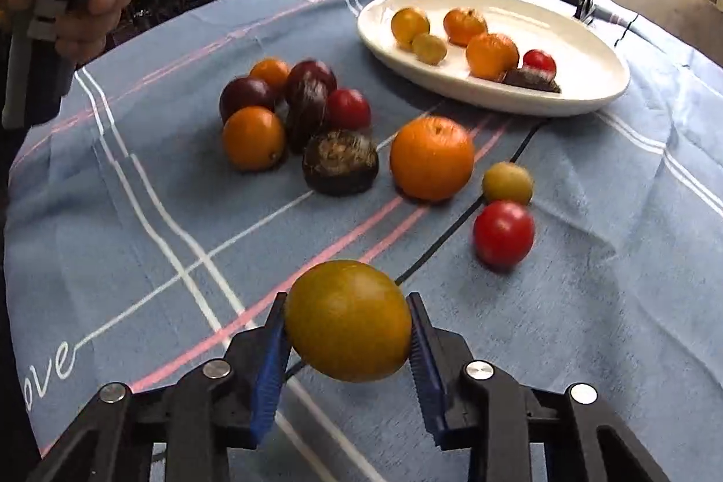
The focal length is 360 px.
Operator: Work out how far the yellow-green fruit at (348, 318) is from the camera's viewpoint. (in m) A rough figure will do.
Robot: The camera is 0.09 meters from the yellow-green fruit at (348, 318).
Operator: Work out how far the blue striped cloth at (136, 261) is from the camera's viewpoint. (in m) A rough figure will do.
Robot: The camera is 0.17 meters from the blue striped cloth at (136, 261).
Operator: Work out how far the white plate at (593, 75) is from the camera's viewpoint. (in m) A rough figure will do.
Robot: The camera is 0.26 meters from the white plate at (593, 75).
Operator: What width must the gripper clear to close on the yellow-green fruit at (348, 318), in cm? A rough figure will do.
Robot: The yellow-green fruit at (348, 318): about 4 centimeters.
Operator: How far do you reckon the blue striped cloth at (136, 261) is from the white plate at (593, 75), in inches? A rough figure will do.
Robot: Somewhere around 15 inches.
